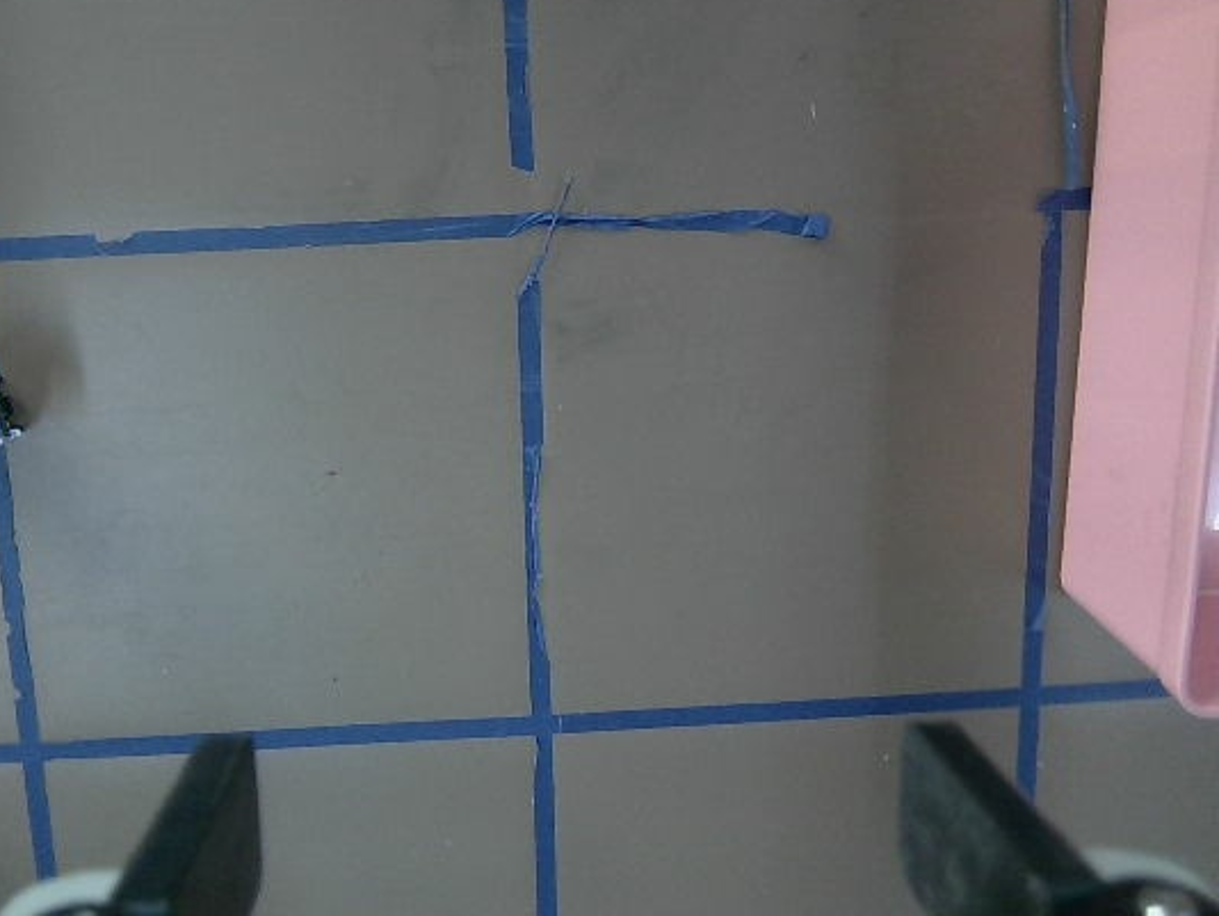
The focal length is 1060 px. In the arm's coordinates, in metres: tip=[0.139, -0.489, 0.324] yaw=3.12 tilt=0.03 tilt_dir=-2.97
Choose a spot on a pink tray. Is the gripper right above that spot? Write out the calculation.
Pink tray: pixel (1140, 556)
Going straight down, the gripper lands at: (504, 429)
Error right in the image ≈ 0.257 m
Error up in the image ≈ -0.049 m
Image right, in the arm's axes = (cos(yaw), sin(yaw)) = (cos(3.12), sin(3.12)) = (-1.000, 0.022)
Image up, in the arm's axes = (-sin(yaw), cos(yaw)) = (-0.022, -1.000)
Move = error right × image right + error up × image up = 0.257 × (-1.000, 0.022) + (-0.049) × (-0.022, -1.000) = (-0.256, 0.055) m
Target = tip + move = (0.139, -0.489) + (-0.256, 0.055) = (-0.117, -0.434) m
Length of the move = √((-0.256)² + 0.055²) = 0.262 m
Lined up (within 0.02 m)? 0.262 ≥ 0.02, so no
